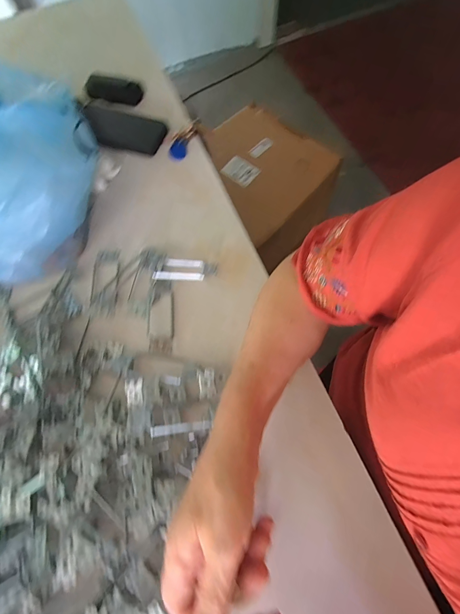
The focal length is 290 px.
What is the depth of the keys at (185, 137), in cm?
50.0
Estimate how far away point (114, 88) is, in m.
0.528
